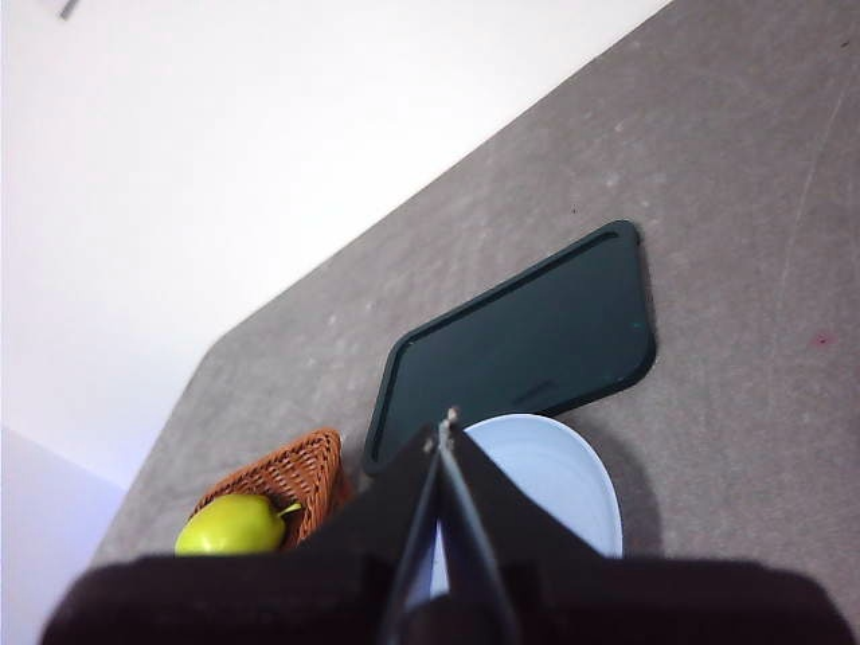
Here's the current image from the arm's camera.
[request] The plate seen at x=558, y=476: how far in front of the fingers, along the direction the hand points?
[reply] 20.8 cm.
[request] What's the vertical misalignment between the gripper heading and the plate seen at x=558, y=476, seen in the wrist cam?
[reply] 15.2 cm down.
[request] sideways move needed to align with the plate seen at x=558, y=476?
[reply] 7.2 cm right.
